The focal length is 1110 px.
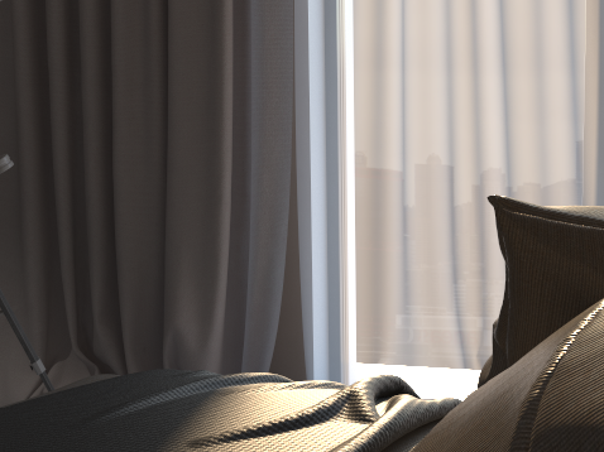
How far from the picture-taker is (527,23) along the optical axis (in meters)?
3.01

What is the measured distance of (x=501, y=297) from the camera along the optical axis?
3.24m

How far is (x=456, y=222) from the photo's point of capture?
3.15 metres

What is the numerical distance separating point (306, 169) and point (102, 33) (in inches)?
28.2

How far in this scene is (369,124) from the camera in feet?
10.6

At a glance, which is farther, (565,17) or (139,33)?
(139,33)

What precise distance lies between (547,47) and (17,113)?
1.60 metres

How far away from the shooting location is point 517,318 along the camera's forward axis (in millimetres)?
828

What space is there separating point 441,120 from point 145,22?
91 cm

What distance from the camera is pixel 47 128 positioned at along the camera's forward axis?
3.57 metres

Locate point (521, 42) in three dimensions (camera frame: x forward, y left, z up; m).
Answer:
(3.01, -0.60, 0.51)

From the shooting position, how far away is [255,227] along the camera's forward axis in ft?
10.8

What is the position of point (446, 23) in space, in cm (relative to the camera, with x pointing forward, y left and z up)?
(311, -41, 57)

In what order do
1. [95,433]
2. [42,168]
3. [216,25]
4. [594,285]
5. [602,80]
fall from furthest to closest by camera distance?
[42,168] > [216,25] > [602,80] > [95,433] > [594,285]

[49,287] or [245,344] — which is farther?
[49,287]

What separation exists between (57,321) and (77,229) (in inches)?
11.7

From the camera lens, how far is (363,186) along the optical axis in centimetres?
325

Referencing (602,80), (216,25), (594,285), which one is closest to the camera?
(594,285)

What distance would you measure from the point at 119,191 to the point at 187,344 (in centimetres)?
49

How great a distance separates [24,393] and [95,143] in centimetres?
78

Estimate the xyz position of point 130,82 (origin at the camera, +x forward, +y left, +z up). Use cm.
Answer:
(336, 49, 42)

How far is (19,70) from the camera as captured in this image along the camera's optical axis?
3478mm

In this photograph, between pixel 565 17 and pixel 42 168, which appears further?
pixel 42 168
